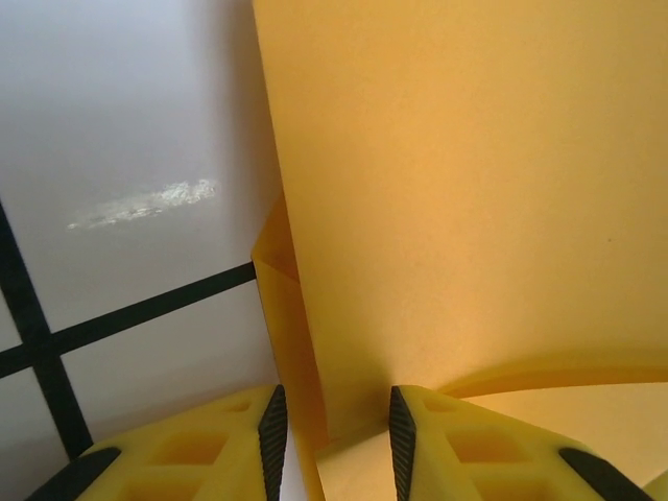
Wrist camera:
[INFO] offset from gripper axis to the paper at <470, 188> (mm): right: 33 / up: 41
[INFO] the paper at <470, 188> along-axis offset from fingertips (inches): 1.2
